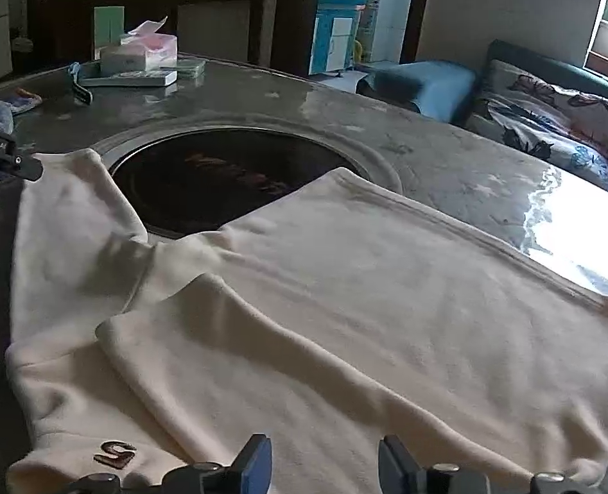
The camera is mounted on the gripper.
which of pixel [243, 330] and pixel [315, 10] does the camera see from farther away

Pixel [315, 10].

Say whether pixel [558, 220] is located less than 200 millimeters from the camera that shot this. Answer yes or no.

No.

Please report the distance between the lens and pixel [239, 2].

Roughly 2427 millimeters.

